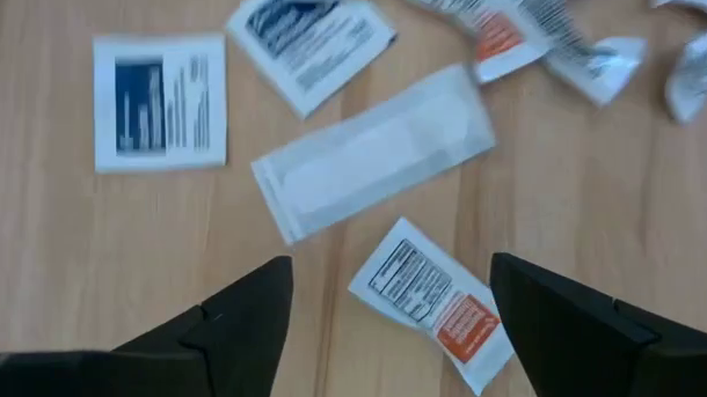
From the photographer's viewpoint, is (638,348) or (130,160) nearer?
(638,348)

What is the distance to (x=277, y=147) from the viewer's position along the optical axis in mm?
144

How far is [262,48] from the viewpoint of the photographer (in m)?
0.15

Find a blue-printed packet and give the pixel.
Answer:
(160, 102)

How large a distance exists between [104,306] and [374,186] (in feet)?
0.37

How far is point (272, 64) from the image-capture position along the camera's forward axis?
0.14 metres

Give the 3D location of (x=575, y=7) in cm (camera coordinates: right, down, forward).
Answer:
(8.5, -7.3, 14.3)

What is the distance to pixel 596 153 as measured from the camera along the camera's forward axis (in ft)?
0.46

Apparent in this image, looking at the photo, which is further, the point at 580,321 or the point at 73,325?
the point at 73,325

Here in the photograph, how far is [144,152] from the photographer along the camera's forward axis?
5.69 inches

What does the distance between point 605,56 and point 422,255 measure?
10.0 cm

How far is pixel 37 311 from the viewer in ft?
0.47

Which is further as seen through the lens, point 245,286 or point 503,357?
point 503,357

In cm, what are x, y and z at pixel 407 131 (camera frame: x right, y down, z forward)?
(2.0, -2.5, 14.1)

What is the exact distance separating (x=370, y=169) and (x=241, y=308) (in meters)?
0.08

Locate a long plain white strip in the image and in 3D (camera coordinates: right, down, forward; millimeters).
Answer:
(374, 154), at (8, -17, 142)

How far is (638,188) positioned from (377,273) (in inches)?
4.06

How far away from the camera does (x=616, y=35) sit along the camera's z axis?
142mm

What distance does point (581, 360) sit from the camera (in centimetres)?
7.0
